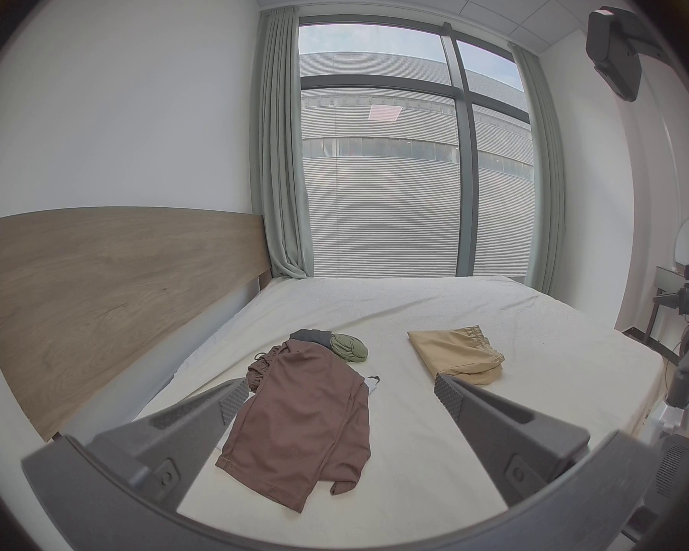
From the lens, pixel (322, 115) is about 132.1 cm away.
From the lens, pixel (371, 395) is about 43.6 cm away.
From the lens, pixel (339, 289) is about 121.1 cm away.
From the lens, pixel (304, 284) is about 129.6 cm away.
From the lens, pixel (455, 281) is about 138.6 cm away.
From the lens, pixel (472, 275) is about 154.1 cm away.
